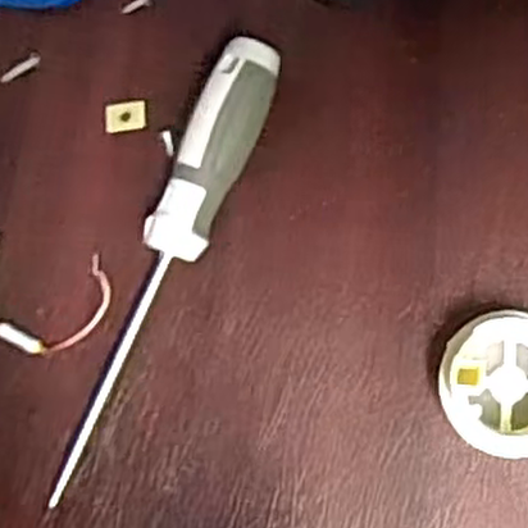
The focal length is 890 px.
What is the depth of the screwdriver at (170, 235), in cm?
32.8
